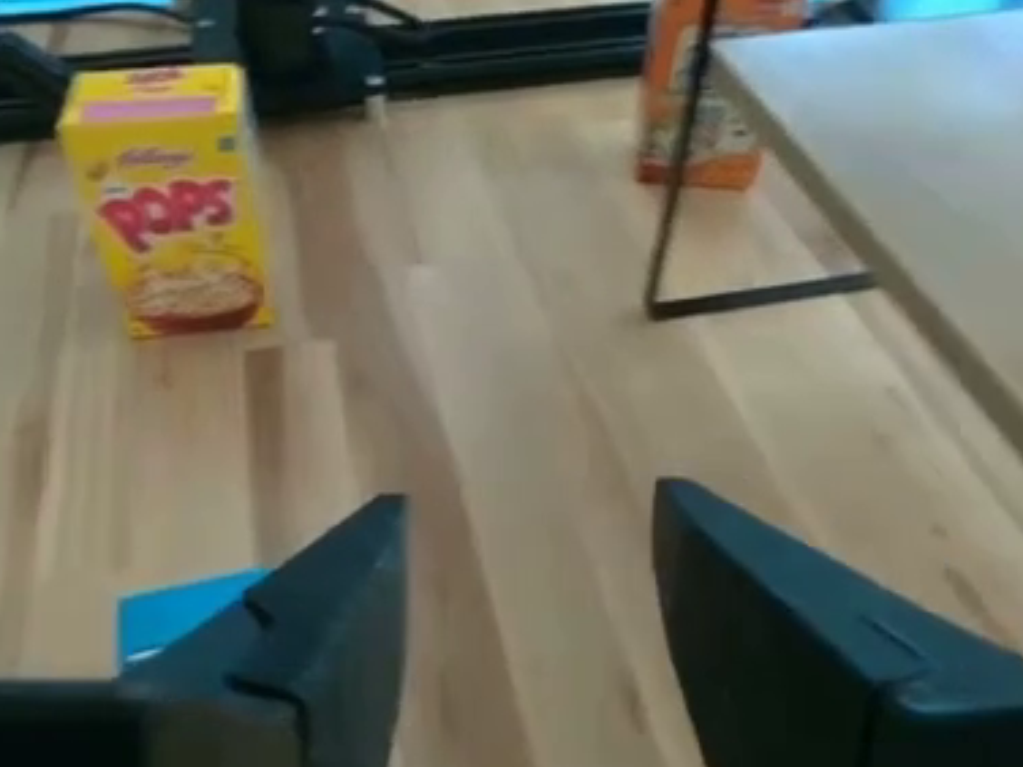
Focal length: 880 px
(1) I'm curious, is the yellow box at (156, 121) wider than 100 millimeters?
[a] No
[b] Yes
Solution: [a] No
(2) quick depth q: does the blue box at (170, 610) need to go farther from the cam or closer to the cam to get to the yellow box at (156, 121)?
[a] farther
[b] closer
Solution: [a] farther
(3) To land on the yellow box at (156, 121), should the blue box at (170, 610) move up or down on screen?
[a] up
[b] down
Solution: [a] up
